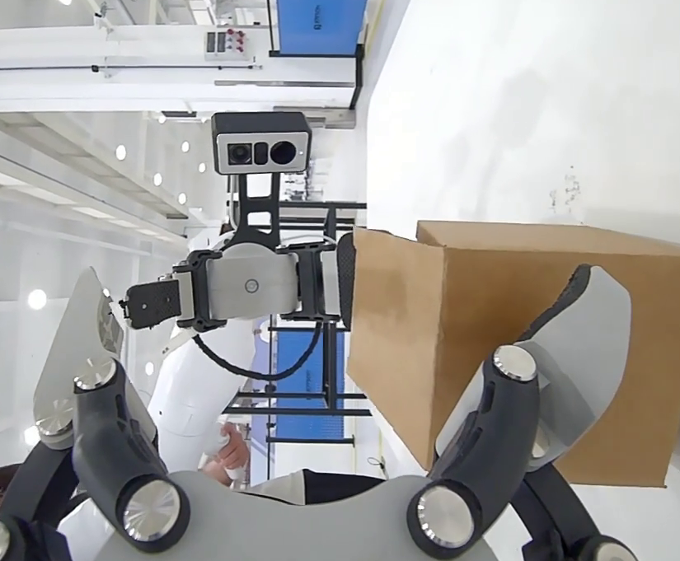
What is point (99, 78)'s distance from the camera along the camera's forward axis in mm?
3089

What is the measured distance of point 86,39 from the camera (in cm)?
303.7

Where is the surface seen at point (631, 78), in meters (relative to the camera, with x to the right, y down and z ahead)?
(0.120, -0.082, 0.153)

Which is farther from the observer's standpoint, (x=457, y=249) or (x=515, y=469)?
(x=457, y=249)

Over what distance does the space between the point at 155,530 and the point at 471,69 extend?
352mm

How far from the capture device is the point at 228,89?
3295mm

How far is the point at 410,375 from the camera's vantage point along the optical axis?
143 millimetres

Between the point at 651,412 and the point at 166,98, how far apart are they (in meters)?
3.984

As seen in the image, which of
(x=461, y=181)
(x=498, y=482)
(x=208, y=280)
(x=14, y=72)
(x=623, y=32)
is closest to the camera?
(x=498, y=482)

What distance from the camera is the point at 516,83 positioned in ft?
0.798

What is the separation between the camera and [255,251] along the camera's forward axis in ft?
0.904

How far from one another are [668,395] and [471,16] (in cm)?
30.7

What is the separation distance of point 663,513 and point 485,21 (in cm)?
31.2

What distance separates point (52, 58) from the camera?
117.17 inches

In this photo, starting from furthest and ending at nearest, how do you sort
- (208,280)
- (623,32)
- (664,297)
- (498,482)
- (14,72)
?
(14,72) > (208,280) > (623,32) > (664,297) > (498,482)

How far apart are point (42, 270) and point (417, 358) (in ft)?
17.342

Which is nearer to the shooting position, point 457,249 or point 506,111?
point 457,249

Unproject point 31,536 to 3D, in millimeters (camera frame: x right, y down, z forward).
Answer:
(-54, 45, 67)

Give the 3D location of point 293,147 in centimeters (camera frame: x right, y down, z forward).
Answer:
(-3.4, -8.8, 25.6)

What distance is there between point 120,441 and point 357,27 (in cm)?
354.7

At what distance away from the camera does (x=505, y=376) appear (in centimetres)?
7.8

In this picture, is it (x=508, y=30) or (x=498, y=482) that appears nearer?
(x=498, y=482)

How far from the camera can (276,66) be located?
328.1 cm
